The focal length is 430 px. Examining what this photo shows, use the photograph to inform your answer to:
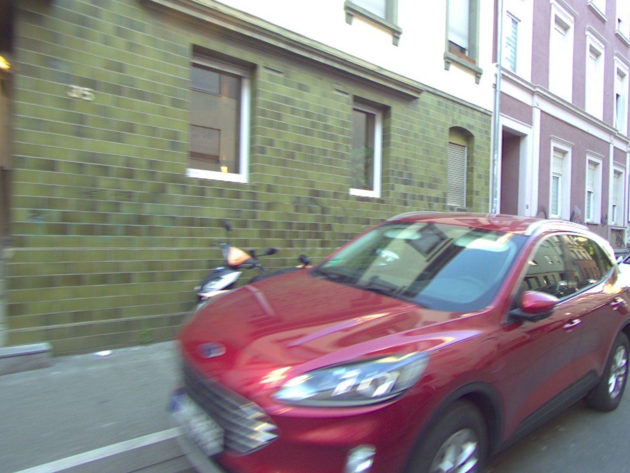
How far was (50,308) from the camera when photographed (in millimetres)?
4341

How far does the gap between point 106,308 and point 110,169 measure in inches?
57.1

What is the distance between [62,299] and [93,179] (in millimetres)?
1243

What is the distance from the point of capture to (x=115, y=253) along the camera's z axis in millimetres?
4739

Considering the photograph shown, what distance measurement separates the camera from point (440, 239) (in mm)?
3128

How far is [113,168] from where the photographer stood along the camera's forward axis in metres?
4.73

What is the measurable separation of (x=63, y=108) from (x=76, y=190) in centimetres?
81

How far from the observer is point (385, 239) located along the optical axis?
11.4ft

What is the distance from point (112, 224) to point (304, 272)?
2581mm

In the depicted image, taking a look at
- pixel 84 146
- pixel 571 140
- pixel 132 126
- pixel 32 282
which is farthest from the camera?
pixel 571 140

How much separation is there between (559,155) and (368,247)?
11.1 meters

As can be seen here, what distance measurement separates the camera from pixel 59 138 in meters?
4.41

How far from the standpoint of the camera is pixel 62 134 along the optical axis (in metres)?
4.44

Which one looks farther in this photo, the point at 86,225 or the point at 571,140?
the point at 571,140

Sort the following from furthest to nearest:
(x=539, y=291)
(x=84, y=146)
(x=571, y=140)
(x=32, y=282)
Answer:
1. (x=571, y=140)
2. (x=84, y=146)
3. (x=32, y=282)
4. (x=539, y=291)

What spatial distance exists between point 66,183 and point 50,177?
14 centimetres

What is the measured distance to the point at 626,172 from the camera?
623 inches

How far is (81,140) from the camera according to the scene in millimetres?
4531

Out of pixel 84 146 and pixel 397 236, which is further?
pixel 84 146

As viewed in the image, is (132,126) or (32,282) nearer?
(32,282)

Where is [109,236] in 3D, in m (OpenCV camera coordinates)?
(-2.24, 0.01, 4.72)

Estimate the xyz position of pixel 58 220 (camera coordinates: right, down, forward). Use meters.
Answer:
(-2.61, -0.16, 4.42)

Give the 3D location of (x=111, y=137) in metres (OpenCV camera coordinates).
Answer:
(-2.21, -1.03, 4.70)
